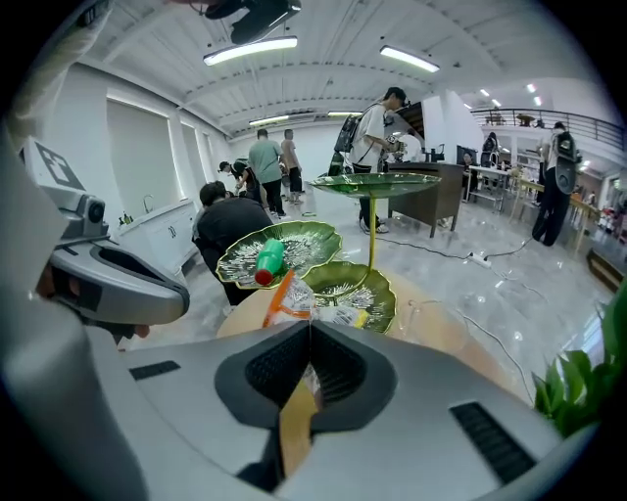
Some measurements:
(1) Which would the camera see as farther away: point <192, 202> or point <194, 287>?
Solution: Point <192, 202>
(2) Depth to point <198, 285>, please.
Solution: Roughly 1.25 meters
(3) How far away does point <348, 232> sit from the point where this was shot?
Solution: Roughly 1.74 meters
(4) How far does point <406, 272> lie from the point of view of this shot?
Solution: Roughly 0.99 meters
(5) I need to know which is nearer the camera, point <239, 276> or point <365, 292>.
Solution: Point <239, 276>
(6) In three-dimensional space, how far apart are point <198, 285> and point <192, 202>?
Solution: Roughly 1.16 meters
(7) How long would a straight line from point <348, 232> to point <406, 272> be?
Solution: Roughly 0.88 meters
